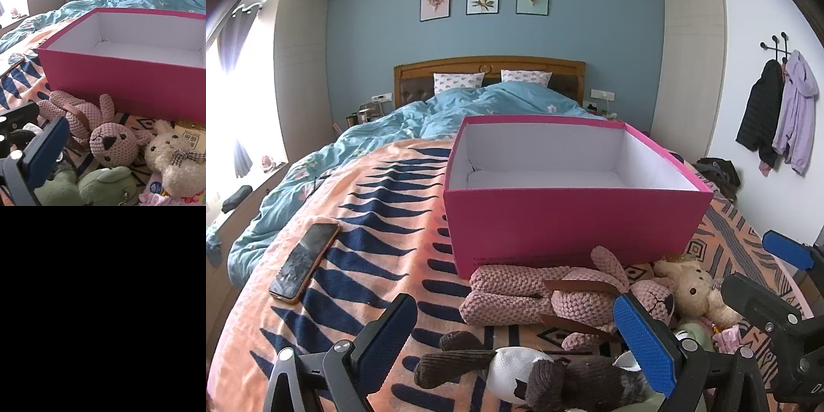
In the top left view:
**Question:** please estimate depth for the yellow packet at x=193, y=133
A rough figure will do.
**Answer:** 21 centimeters

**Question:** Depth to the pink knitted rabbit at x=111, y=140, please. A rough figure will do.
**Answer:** 19 centimeters

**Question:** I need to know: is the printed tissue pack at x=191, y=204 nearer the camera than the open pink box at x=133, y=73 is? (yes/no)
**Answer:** yes

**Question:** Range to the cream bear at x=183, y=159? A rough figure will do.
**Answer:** 15 centimeters

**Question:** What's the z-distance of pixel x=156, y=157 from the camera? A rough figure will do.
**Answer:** 17 centimeters

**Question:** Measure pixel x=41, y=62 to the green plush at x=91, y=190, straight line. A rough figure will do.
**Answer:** 23 centimeters

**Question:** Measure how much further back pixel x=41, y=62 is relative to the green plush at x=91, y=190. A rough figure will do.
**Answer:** 14 centimeters

